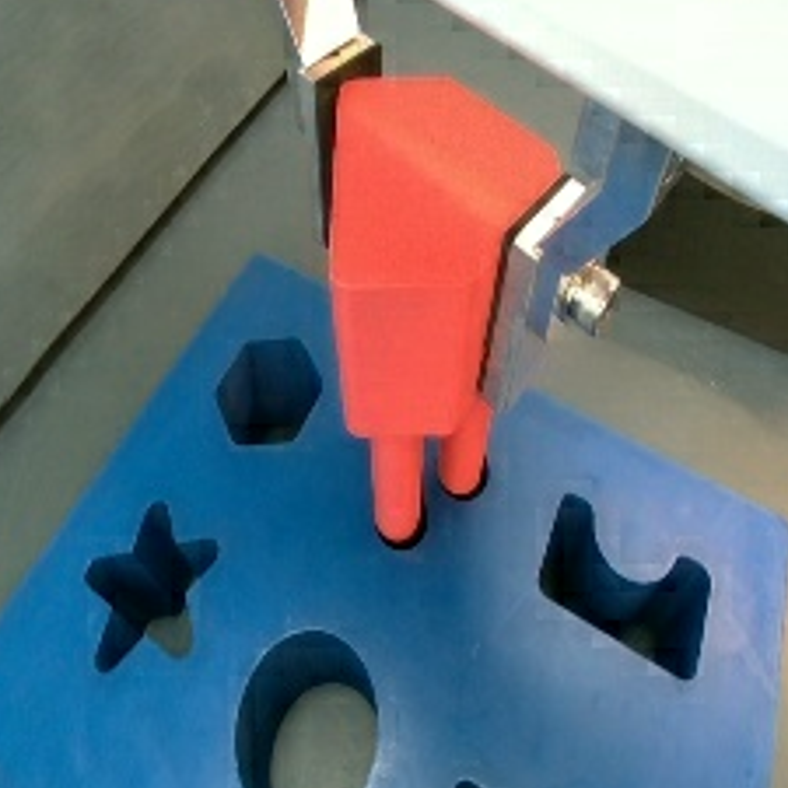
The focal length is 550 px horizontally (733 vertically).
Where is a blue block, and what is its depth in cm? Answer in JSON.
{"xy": [548, 719], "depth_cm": 16.3}
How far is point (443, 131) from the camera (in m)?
0.13
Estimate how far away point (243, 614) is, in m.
0.18
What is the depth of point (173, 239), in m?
0.34
